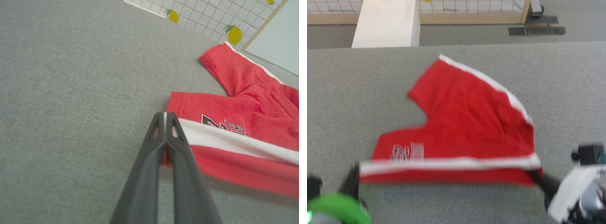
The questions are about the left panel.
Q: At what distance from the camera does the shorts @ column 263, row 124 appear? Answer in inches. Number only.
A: 8.4
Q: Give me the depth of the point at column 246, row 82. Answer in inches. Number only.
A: 10.3
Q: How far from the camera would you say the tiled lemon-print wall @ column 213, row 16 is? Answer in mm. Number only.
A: 736
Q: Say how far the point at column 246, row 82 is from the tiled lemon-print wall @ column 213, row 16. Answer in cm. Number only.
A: 64.3
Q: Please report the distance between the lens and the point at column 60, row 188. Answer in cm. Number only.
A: 13.7
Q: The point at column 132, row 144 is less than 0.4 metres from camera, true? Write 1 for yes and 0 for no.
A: 1
